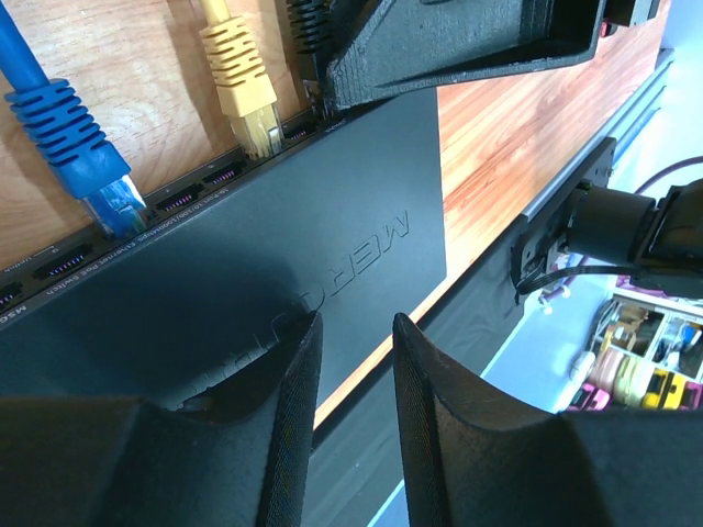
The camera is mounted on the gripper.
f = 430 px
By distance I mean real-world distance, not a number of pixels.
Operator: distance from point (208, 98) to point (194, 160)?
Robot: 1.8 cm
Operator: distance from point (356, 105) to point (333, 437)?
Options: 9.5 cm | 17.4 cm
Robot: 17.4 cm
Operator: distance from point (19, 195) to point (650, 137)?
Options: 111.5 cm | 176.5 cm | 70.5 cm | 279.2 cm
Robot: 70.5 cm
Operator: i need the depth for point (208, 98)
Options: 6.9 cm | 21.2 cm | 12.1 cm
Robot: 12.1 cm
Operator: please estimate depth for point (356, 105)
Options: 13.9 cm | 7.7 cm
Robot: 13.9 cm
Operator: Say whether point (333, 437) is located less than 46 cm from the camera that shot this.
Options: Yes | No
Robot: Yes
